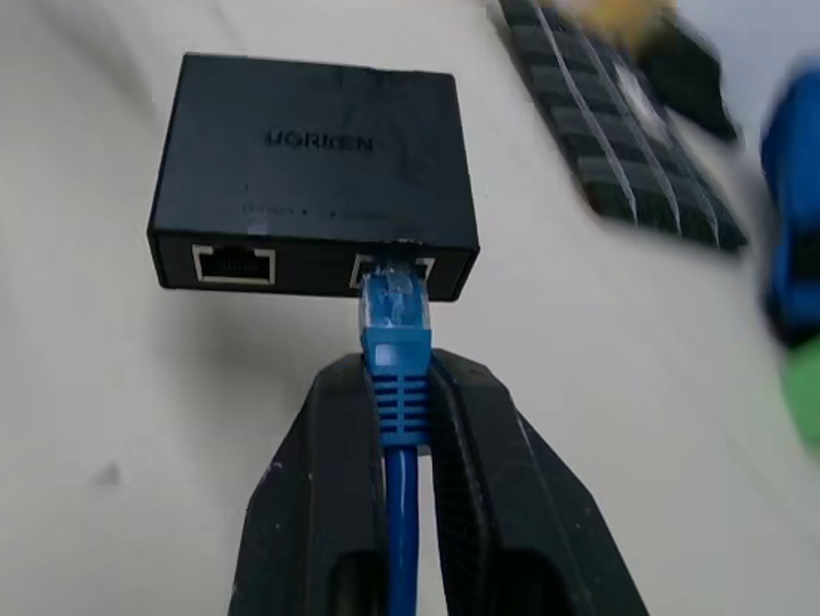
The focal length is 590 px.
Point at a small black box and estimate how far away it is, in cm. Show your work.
Location: (307, 172)
Endpoints: (162, 169), (470, 188)
Size in pixels = sqrt((470 - 162)^2 + (188 - 169)^2) = 309 px
True size: about 5.8 cm
Depth = focal length * true size / size in pixels = 590 * 5.8 / 309 = 11.1 cm
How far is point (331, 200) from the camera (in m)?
0.11
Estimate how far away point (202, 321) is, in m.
0.17
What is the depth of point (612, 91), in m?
0.41
